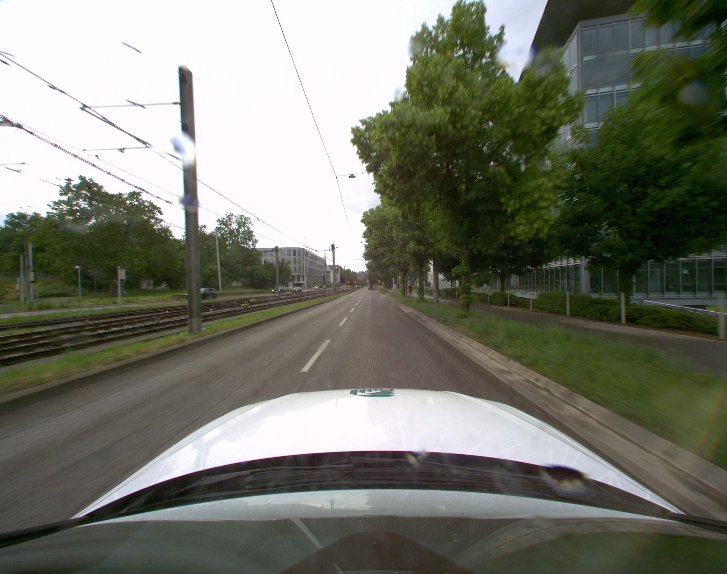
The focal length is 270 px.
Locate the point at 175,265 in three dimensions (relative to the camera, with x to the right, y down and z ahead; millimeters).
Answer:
(-32384, -3342, 45629)

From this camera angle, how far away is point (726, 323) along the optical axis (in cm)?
786

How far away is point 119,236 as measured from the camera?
42.9 meters

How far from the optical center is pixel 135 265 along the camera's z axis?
1455 inches

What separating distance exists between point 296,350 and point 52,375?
3.97m

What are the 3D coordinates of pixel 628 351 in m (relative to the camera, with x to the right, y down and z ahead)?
(4.87, 1.21, 5.09)

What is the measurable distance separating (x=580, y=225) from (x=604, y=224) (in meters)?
0.70

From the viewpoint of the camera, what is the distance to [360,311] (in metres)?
17.0

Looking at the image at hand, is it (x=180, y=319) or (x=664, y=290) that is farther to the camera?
(x=664, y=290)

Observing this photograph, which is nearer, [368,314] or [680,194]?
[680,194]

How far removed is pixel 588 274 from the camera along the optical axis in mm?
28937

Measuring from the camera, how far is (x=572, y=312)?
12.0m

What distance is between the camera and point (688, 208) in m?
8.99

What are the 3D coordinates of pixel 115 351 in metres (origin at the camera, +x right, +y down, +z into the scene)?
(-5.53, 1.44, 5.95)

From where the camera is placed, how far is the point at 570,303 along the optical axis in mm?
12051

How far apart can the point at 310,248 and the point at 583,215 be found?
3184 cm

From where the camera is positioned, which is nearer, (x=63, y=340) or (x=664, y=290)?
(x=63, y=340)

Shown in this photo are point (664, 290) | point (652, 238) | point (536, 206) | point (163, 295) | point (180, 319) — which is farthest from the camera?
point (163, 295)

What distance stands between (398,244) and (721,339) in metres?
15.3

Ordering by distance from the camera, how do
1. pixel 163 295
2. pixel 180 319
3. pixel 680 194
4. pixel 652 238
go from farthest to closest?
1. pixel 163 295
2. pixel 180 319
3. pixel 652 238
4. pixel 680 194

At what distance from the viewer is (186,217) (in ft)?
27.5

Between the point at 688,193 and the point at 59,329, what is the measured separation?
23157 mm

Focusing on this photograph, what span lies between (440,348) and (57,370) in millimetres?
7322
